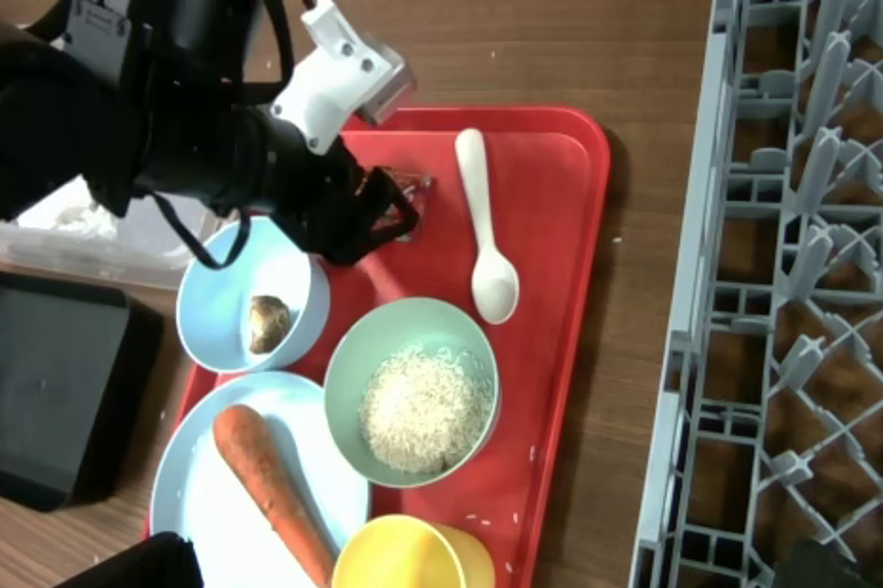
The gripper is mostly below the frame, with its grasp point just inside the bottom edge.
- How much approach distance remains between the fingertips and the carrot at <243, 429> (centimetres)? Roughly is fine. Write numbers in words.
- Twenty-nine centimetres.
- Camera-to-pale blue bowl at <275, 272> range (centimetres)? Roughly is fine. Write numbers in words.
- Forty-seven centimetres.
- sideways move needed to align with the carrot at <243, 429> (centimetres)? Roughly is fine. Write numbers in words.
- Left by seventeen centimetres.
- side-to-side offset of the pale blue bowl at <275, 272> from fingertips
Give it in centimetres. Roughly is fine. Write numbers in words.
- Left by sixteen centimetres.
